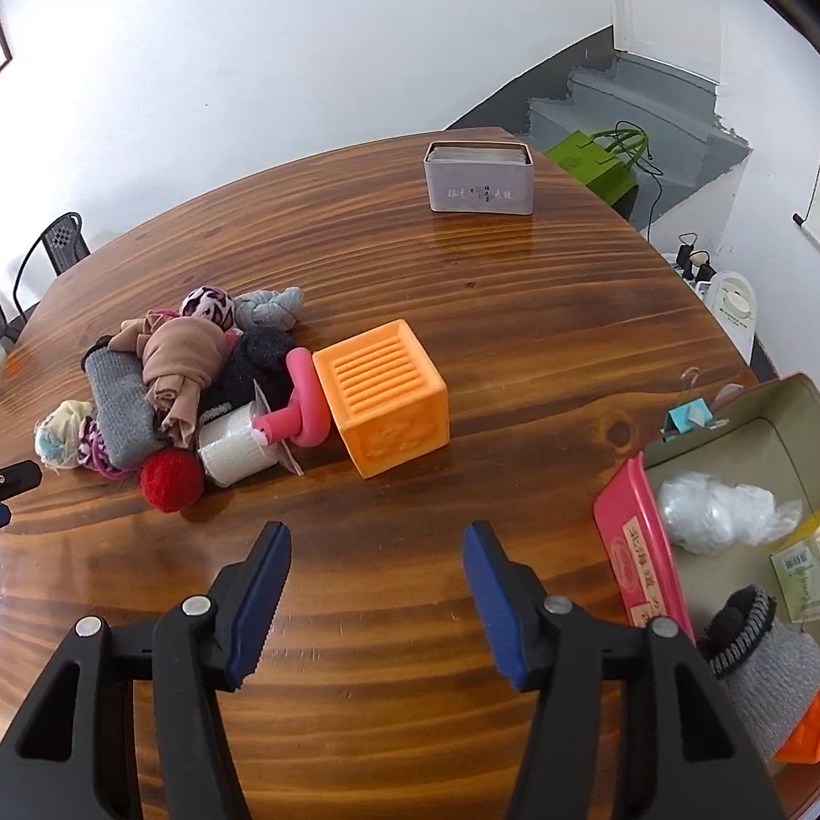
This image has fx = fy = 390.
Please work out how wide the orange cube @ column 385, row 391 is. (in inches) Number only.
2.1
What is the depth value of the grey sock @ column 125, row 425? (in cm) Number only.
19.9
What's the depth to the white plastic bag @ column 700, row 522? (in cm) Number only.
12.7
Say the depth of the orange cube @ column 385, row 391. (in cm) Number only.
18.0
